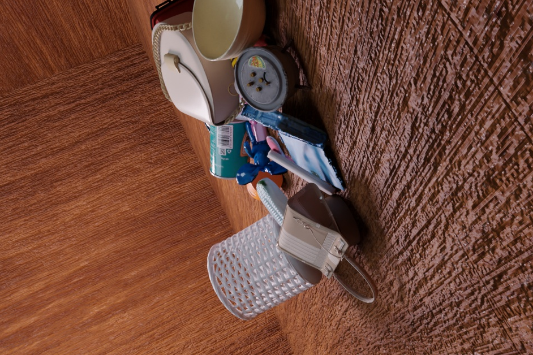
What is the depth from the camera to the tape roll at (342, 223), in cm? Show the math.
Opposite edges: (334, 195), (356, 244)
True size across the view ~ 9.4 cm
Size in the image = sqrt((356 - 334)**2 + (244 - 195)**2) = 54 px
Focal length ~ 520 px
Distance = focal length * true size / size in the image = 520 * 9.4 / 54 = 90.5 cm
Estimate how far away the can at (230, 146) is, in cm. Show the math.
Opposite edges: (231, 123), (230, 179)
True size across the view ~ 13.3 cm
Size in the image = sqrt((231 - 230)**2 + (179 - 123)**2) = 56 px
Distance = focal length * true size / size in the image = 520 * 13.3 / 56 = 123.5 cm
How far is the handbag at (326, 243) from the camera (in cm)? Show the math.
Opposite edges: (279, 232), (376, 294)
True size across the view ~ 19.4 cm
Size in the image = sqrt((376 - 279)**2 + (294 - 232)**2) = 115 px
Distance = focal length * true size / size in the image = 520 * 19.4 / 115 = 87.7 cm
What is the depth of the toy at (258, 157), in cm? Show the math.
Opposite edges: (248, 121), (248, 183)
True size across the view ~ 13.5 cm
Size in the image = 183 - 121 = 62 px
Distance = focal length * true size / size in the image = 520 * 13.5 / 62 = 113.2 cm
